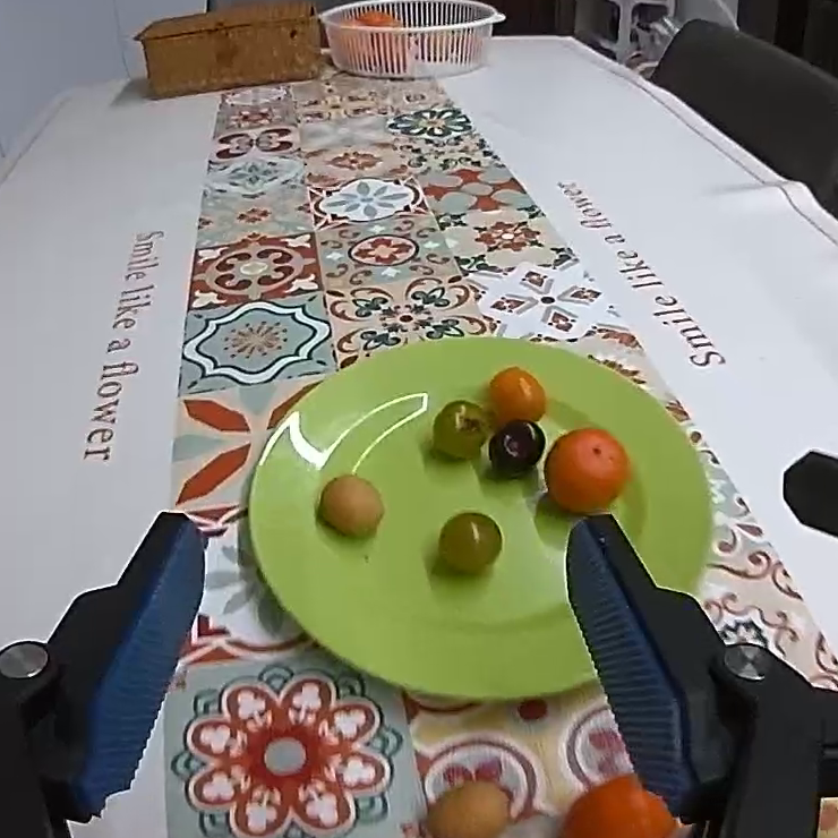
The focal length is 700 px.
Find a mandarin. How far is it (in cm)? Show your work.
Pixel: (586, 469)
Endpoints: (553, 504), (616, 441)
Span in pixels = sqrt((616 - 553)**2 + (504 - 441)**2) = 89 px
Actual span ~ 4.1 cm
Depth = focal length * actual span / span in pixels = 700 * 4.1 / 89 = 32.2 cm
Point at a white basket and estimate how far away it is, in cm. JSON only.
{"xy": [410, 31], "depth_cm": 84.9}
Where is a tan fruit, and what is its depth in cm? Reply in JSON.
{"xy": [467, 812], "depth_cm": 19.6}
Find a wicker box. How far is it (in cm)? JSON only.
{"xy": [229, 46], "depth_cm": 88.6}
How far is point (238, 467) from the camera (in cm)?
36.1
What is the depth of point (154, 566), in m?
0.105
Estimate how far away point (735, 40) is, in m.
0.735
